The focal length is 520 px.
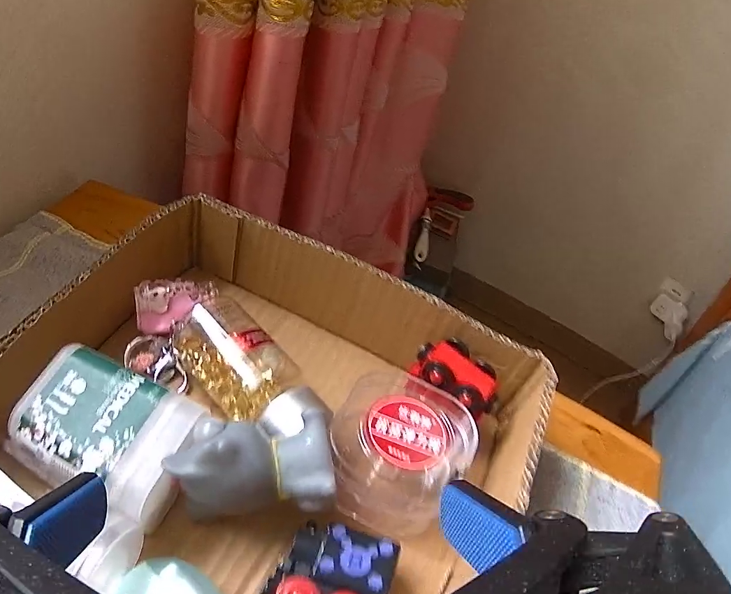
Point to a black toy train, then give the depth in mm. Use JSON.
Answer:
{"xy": [335, 574], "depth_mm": 202}

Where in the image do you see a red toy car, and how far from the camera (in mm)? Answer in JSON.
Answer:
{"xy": [454, 371], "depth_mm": 288}

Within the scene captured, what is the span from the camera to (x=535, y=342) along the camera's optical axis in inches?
49.84

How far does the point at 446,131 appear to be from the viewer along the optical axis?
1.10 m

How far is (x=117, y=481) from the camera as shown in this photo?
19.2cm

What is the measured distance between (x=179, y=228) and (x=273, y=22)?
0.22 metres

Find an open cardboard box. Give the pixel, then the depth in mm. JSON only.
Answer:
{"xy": [538, 399], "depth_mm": 280}

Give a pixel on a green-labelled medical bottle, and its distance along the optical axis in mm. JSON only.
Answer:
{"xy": [84, 413], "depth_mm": 207}

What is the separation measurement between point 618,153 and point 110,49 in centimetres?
95.2

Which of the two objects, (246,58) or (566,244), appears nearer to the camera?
(246,58)

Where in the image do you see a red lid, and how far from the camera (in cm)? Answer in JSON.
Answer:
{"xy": [398, 441], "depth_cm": 25.1}

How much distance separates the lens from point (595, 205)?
1058 mm

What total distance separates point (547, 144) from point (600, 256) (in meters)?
0.29

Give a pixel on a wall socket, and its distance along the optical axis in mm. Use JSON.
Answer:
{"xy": [667, 305], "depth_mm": 1082}

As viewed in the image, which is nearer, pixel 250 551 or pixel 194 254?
pixel 250 551

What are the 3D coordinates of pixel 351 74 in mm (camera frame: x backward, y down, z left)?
(-546, -249, 8)

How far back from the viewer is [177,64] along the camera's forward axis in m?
0.49

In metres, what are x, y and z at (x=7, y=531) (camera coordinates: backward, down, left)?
(-0.067, 0.039, 0.061)

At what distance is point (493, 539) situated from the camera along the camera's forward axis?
0.10 metres

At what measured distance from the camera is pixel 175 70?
19.64 inches

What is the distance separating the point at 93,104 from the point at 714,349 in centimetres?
107.4

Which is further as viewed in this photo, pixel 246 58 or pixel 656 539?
pixel 246 58

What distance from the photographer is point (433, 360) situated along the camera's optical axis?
285mm
